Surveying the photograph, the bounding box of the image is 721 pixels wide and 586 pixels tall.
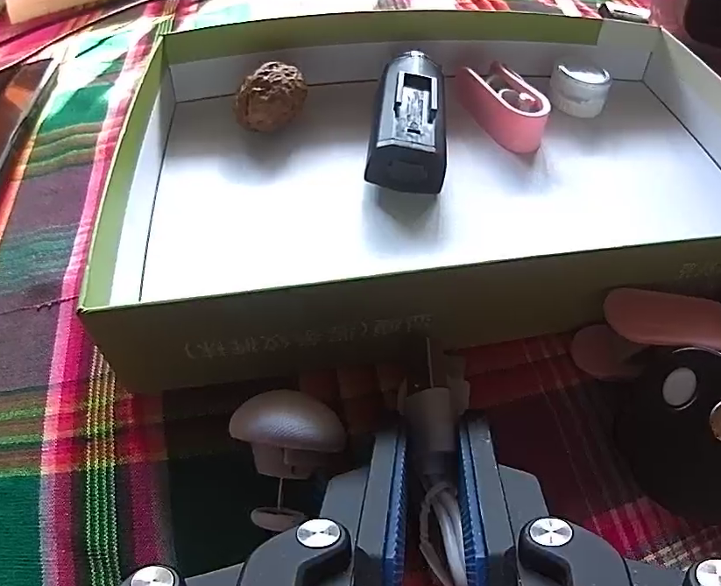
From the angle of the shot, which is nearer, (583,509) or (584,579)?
(584,579)

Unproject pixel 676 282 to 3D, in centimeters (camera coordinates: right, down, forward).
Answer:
(8.9, -0.3, 13.4)

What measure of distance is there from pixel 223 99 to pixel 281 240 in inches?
3.68

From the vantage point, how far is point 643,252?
122mm

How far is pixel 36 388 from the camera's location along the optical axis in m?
0.14

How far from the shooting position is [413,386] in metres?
0.13

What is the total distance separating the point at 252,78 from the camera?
191mm

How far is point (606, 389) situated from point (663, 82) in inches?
7.23

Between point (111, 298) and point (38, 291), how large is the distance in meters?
0.06

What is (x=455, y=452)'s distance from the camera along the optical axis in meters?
0.11

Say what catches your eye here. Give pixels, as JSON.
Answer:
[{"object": "cable", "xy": [441, 514]}]

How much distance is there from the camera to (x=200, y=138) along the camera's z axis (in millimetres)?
205

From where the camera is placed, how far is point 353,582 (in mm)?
72

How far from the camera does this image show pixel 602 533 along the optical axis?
0.11 metres

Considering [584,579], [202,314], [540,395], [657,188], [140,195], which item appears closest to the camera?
[584,579]

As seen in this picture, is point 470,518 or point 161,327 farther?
point 161,327

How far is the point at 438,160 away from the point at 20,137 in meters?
0.19

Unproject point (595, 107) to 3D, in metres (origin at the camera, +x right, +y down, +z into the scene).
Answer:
(0.103, -0.084, 0.215)
